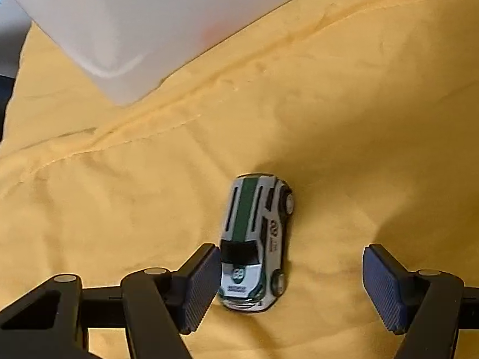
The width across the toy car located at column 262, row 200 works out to 2.8 cm.
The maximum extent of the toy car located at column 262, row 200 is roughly 6.0 cm.
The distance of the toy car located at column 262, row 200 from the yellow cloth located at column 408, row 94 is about 9.6 cm.
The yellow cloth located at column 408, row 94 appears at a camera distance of 20.7 cm.
